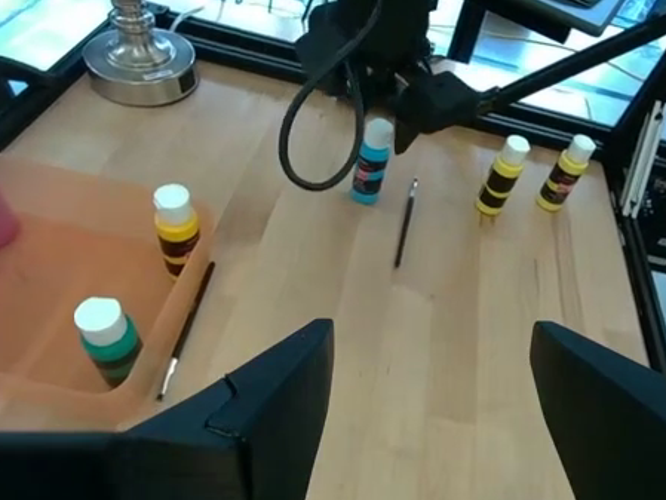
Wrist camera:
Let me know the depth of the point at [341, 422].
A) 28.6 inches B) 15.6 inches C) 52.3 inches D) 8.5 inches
B
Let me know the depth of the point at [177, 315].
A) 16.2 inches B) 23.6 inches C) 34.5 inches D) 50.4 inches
A
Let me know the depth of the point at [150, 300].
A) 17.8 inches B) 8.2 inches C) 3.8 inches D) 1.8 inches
A
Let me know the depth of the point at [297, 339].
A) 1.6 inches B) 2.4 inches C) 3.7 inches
C
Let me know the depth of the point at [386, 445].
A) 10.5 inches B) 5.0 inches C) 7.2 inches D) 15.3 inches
D
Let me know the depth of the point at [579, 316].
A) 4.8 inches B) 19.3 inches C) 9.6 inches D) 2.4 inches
B
